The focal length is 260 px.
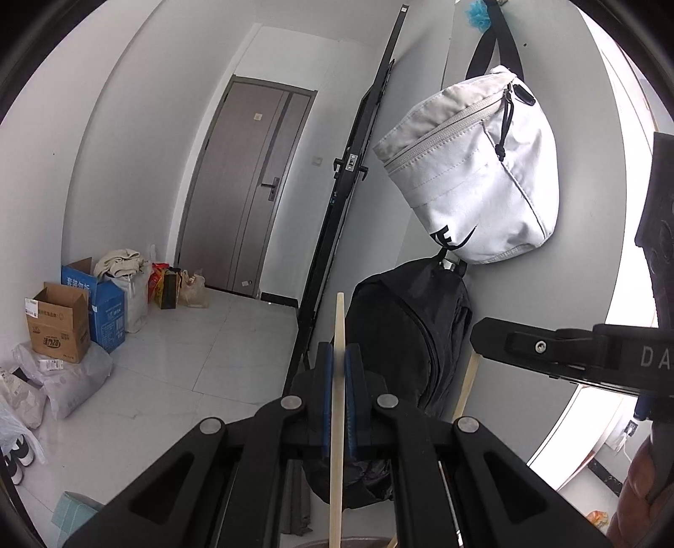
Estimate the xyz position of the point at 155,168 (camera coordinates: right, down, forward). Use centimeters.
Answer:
(-124.4, -82.2, 132.1)

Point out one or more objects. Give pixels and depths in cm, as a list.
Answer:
- white tiled floor (189, 358): 109.6 cm
- pale grey wall (139, 139): 99.4 cm

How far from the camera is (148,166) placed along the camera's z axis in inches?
48.13

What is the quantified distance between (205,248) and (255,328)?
1.000 meters

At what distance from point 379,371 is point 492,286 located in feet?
0.659

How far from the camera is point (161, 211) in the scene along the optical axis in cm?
166.2

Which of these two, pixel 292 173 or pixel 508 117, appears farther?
pixel 292 173

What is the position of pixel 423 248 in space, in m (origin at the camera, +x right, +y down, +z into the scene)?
(0.191, -0.088, 0.547)

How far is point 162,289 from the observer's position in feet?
4.696

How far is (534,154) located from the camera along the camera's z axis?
0.191 m

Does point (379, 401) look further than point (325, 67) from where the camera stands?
No

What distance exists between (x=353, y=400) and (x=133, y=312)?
144.4 centimetres

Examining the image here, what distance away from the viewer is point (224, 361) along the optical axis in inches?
47.25

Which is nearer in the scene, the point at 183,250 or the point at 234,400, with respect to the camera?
the point at 234,400

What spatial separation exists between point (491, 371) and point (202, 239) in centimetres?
236.8

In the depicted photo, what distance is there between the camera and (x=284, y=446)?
0.065 m

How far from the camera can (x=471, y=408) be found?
0.304 m

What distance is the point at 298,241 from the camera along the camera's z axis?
225.9cm
